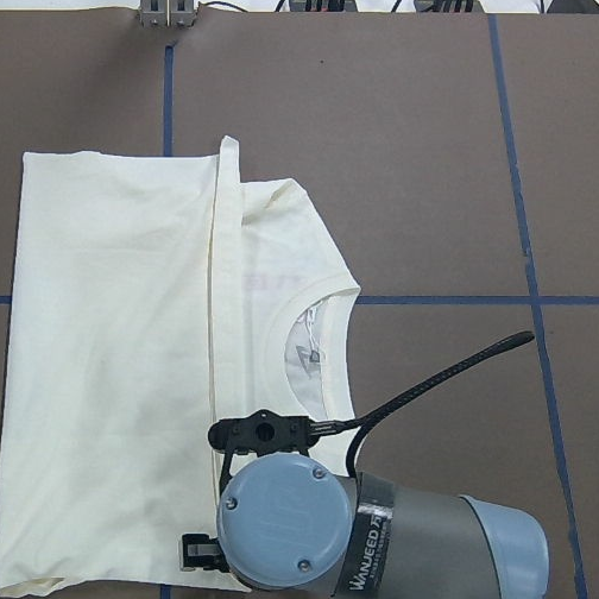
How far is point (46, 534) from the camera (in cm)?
78.3
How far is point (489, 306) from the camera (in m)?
0.900
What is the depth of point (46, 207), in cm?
92.4
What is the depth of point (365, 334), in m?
0.890
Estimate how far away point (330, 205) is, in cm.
94.2
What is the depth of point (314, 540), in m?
0.469
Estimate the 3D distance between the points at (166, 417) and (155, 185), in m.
0.281
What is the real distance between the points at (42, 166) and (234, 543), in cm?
61.0
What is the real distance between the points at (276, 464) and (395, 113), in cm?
66.3
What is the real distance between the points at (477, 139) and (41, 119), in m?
0.516
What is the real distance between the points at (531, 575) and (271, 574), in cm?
15.1
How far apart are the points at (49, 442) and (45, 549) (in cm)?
10.7
